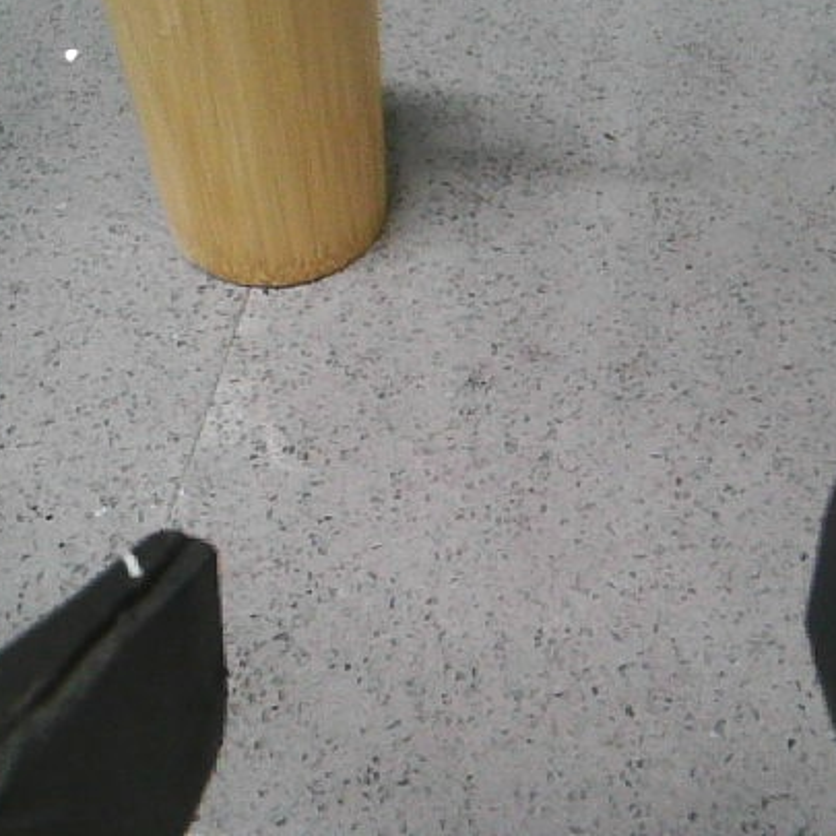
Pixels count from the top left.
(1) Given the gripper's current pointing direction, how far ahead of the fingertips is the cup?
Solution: 18.8 cm
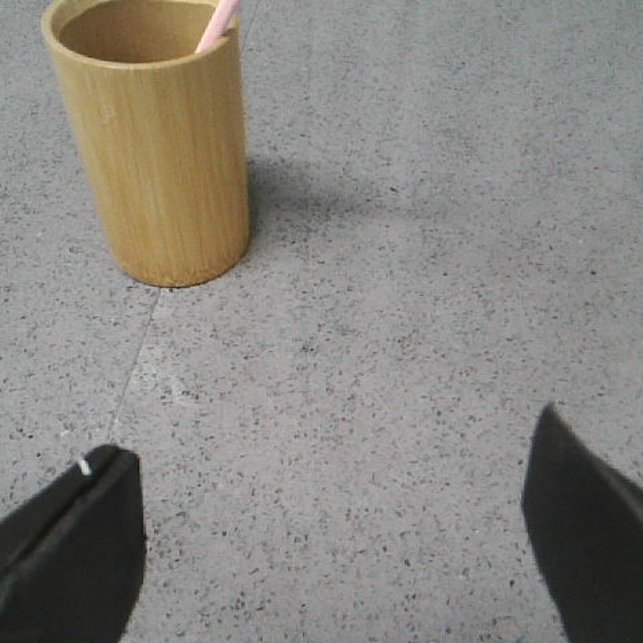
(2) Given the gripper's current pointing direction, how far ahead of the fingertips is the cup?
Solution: 18.7 cm
